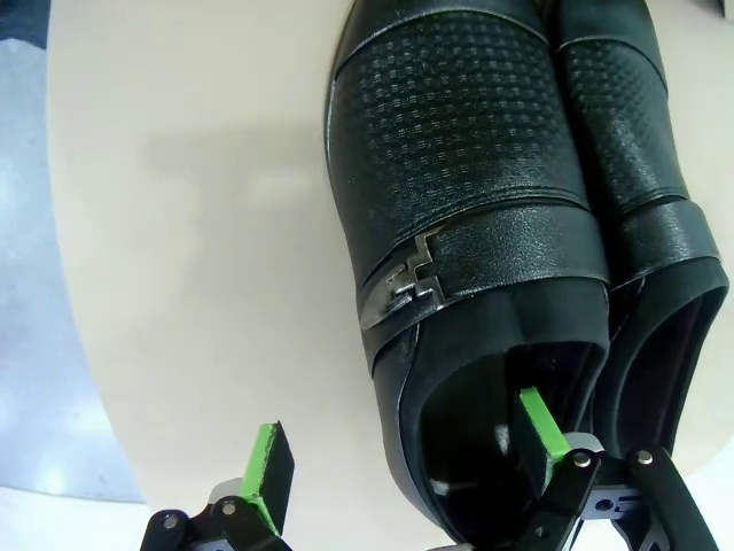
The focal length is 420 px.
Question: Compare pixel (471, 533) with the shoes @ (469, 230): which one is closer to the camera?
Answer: The shoes @ (469, 230)

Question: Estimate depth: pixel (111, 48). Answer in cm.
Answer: Roughly 14.1 centimetres

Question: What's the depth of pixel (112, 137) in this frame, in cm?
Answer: Roughly 15.5 centimetres

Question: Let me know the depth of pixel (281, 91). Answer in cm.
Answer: Roughly 16.4 centimetres

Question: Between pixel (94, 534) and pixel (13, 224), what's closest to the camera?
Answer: Pixel (13, 224)

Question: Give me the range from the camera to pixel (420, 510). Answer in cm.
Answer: Roughly 15.6 centimetres

